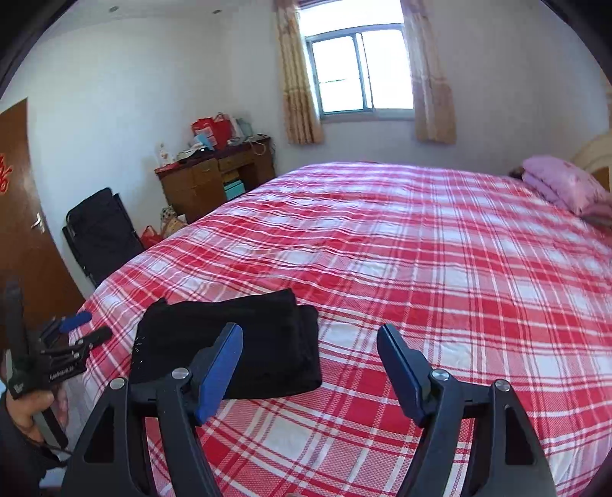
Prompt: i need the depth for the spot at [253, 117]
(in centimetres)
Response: about 230.8 centimetres

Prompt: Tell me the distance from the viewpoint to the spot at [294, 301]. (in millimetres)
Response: about 324 millimetres

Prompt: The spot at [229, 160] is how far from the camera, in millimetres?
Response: about 1954 millimetres

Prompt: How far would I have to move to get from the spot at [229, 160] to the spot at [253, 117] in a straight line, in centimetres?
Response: about 82.7 centimetres

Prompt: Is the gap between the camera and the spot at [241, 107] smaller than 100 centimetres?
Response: no

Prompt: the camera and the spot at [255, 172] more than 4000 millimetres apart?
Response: no

